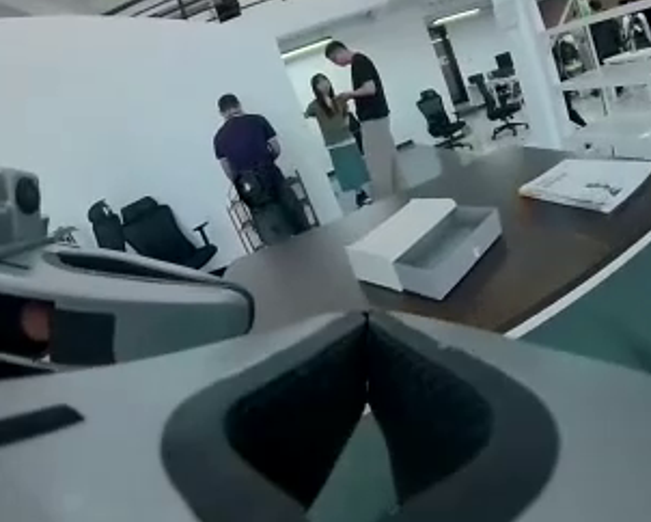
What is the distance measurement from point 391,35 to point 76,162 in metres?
4.825

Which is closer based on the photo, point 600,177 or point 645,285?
point 600,177

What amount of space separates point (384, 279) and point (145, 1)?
202.54 inches

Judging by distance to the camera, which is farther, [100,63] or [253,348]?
[100,63]

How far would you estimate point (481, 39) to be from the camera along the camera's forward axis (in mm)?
4699

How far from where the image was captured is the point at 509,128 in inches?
178.62

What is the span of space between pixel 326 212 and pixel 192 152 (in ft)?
4.427

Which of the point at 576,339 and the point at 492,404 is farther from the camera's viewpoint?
the point at 576,339

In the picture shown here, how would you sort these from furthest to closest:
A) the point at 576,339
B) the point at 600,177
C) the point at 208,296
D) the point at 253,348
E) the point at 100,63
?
the point at 100,63
the point at 576,339
the point at 600,177
the point at 208,296
the point at 253,348

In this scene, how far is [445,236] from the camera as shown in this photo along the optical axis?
71.4 cm

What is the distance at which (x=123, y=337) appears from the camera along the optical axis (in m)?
0.111

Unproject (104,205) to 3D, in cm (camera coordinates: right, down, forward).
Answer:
(-184.6, -34.8, 248.6)

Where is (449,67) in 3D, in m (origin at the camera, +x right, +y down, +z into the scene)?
(2.281, -3.471, 4.937)

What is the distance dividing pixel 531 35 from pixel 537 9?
0.824 ft

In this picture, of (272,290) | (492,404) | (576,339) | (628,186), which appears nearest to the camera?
(492,404)

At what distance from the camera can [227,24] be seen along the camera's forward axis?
93.26 inches

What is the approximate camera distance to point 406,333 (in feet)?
0.325

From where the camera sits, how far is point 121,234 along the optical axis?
2.493 m

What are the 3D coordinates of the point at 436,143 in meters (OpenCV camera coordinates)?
(1.915, -1.963, 5.101)

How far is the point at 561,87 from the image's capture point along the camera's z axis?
1765mm

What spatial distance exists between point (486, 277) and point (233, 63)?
2851 mm

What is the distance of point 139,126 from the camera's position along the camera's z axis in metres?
2.574

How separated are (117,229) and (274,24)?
3111 millimetres
